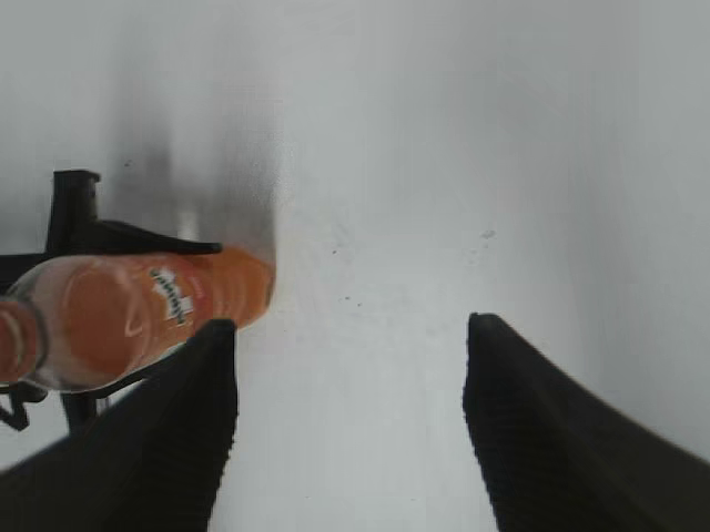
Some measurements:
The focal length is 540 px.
lateral correction for the orange cap ... left
gripper tip distance to the bottle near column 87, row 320 ... 0.145 meters
the orange cap ahead of fingertips along the gripper's pointing direction ... 0.070 meters
